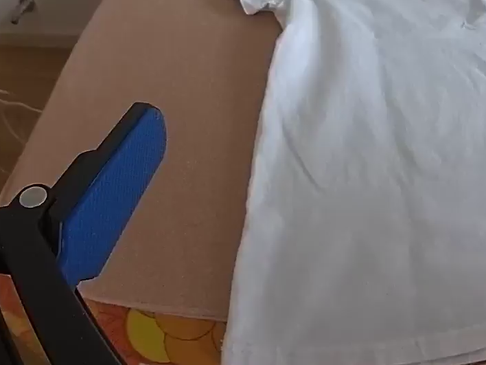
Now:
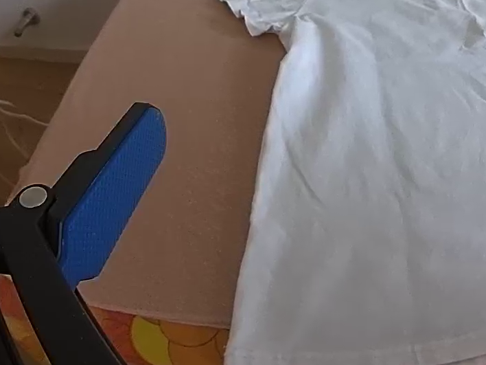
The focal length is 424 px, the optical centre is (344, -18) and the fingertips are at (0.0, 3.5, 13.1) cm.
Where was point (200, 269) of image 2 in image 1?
[195, 259]
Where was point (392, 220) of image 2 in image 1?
[393, 207]
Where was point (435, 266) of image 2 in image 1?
[439, 255]
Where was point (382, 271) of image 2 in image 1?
[383, 260]
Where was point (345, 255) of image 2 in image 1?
[345, 244]
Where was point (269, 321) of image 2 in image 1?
[267, 314]
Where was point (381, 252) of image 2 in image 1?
[382, 240]
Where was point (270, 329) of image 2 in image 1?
[268, 322]
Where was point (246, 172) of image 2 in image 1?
[241, 156]
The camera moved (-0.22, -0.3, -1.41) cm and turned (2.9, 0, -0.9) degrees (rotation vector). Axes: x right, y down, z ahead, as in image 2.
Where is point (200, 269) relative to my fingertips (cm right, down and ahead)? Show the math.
Same point in image 1: (195, 259)
Lens distortion: too large to triangulate
Depth ≈ 21.7 cm
Right of the camera ≈ -9.4 cm
Down from the camera ≈ 18.6 cm
Offset = (right, down, depth) − fingertips = (-9.4, 18.6, 21.7) − (0.0, 3.5, 13.1) = (-9.4, 15.1, 8.6) cm
Between the fingers? no
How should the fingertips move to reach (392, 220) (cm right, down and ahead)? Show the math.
Same point in image 1: (393, 207)
Lens distortion: too large to triangulate
Depth ≈ 24.6 cm
Right of the camera ≈ 3.2 cm
Down from the camera ≈ 15.7 cm
Offset = (right, down, depth) − fingertips = (3.2, 15.7, 24.6) − (0.0, 3.5, 13.1) = (3.2, 12.2, 11.5) cm
Between the fingers? no
